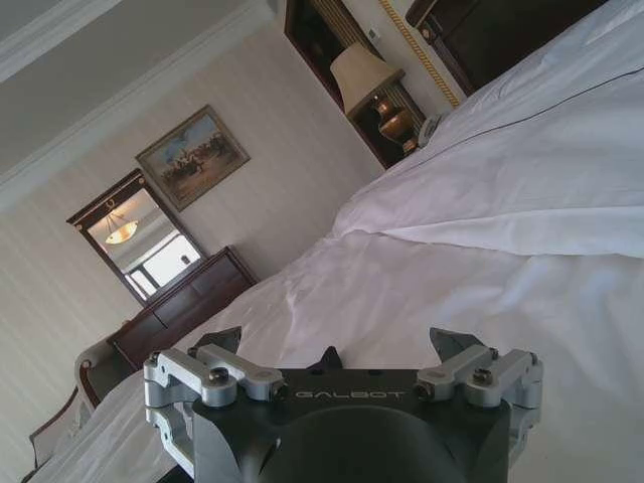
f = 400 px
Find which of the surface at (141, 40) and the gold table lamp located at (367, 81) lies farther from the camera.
The surface at (141, 40)
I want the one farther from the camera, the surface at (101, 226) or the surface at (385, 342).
The surface at (101, 226)
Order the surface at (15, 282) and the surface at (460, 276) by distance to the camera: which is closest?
The surface at (460, 276)
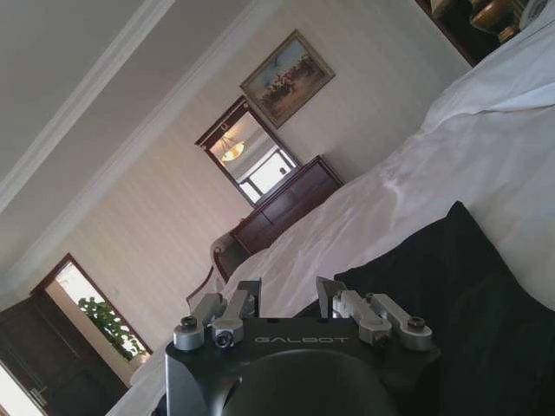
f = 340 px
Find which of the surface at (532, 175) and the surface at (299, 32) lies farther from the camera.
The surface at (299, 32)
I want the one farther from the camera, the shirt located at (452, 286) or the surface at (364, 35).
The surface at (364, 35)
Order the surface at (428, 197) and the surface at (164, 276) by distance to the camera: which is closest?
The surface at (428, 197)
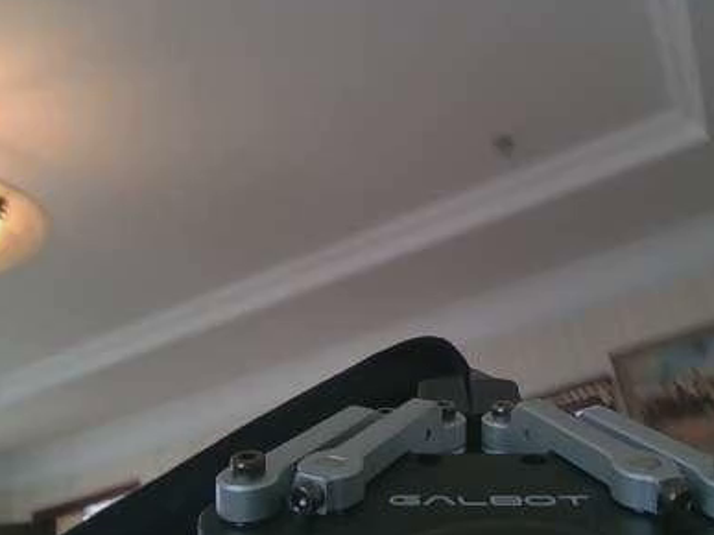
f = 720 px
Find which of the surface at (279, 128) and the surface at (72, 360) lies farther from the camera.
The surface at (72, 360)
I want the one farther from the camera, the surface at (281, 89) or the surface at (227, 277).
The surface at (227, 277)
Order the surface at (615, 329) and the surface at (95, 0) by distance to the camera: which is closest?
The surface at (95, 0)
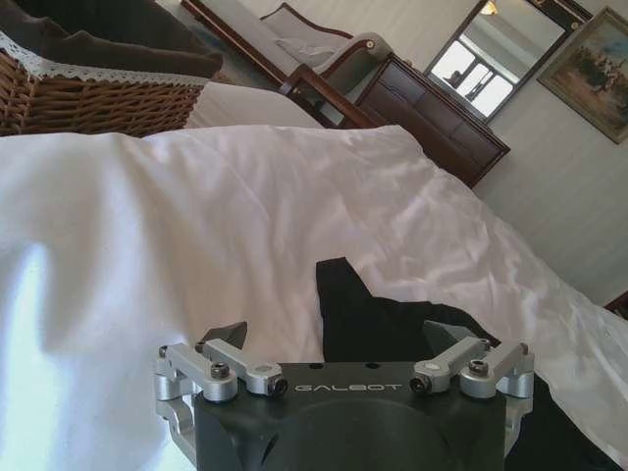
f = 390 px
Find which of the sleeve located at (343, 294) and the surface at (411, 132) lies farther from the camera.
The surface at (411, 132)
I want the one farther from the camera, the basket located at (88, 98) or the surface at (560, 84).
The surface at (560, 84)
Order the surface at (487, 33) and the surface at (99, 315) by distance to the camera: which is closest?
The surface at (99, 315)
